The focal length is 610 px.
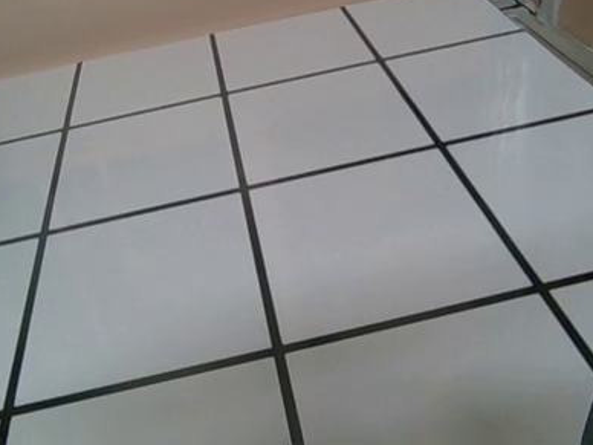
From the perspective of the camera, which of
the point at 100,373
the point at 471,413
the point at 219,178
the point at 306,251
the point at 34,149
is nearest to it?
the point at 471,413

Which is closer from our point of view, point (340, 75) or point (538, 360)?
point (538, 360)

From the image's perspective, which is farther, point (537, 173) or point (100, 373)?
point (537, 173)

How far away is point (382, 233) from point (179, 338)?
9.6 centimetres

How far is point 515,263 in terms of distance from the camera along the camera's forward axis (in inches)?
9.38

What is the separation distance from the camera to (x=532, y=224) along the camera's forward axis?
0.254 meters

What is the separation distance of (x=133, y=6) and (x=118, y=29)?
0.070ft

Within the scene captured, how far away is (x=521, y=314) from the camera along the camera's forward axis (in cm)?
22.0

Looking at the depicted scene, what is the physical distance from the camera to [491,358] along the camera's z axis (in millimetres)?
208

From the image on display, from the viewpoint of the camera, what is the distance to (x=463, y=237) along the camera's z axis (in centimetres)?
25.3

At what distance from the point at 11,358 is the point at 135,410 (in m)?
0.062

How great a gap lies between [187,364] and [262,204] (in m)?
0.092

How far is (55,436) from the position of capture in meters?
0.205

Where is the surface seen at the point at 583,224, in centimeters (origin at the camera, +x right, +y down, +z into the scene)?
(11.8, 0.1, 25.0)

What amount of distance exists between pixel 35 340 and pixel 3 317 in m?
0.024

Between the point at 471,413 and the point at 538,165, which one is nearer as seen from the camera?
the point at 471,413

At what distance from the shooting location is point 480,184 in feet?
0.908

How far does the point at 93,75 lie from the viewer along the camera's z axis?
0.420 m

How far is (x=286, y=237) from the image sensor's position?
10.50 inches

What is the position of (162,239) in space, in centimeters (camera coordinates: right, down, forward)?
(-6.2, 0.8, 27.6)

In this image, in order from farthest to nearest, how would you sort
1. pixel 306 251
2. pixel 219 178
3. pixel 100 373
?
pixel 219 178 → pixel 306 251 → pixel 100 373

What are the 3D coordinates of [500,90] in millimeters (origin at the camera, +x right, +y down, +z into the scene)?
(113, -73, 334)

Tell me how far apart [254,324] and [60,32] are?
326mm
